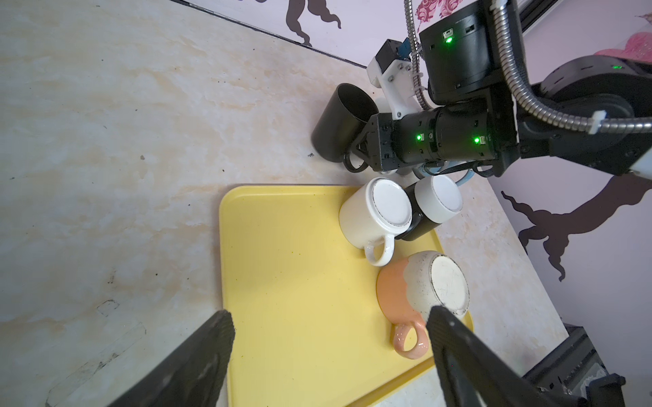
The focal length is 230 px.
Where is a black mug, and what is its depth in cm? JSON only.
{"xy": [335, 123], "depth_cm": 35.5}
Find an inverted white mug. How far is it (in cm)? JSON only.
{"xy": [374, 214], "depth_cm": 30.1}
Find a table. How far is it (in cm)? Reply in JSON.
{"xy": [105, 141], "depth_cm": 26.8}
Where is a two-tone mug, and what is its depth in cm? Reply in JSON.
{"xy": [437, 199], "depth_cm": 33.9}
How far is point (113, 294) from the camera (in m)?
0.216
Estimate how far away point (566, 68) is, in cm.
18.4
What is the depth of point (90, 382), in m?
0.188
